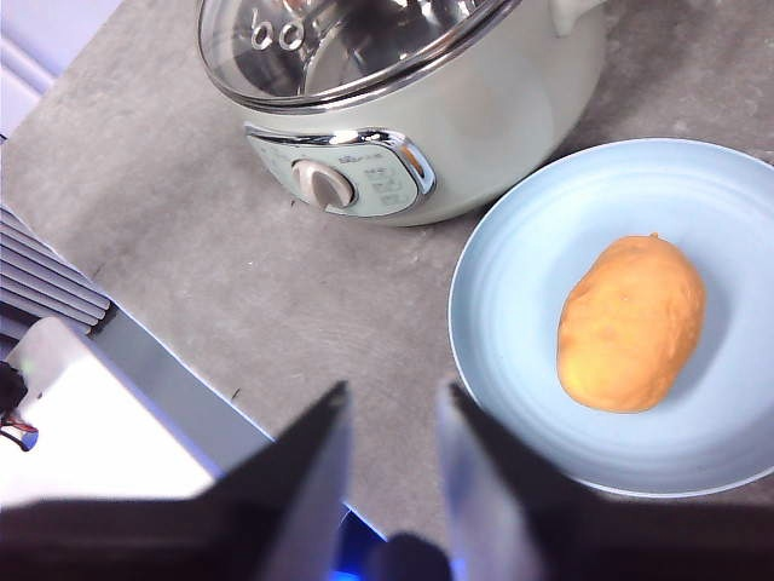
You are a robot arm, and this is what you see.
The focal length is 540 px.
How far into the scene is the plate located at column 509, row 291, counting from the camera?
Roughly 33.5 centimeters
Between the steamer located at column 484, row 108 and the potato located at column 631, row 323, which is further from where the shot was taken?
The steamer
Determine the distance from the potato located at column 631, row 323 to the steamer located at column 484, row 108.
Roughly 13.2 centimeters
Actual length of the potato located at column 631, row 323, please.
Roughly 8.9 centimeters
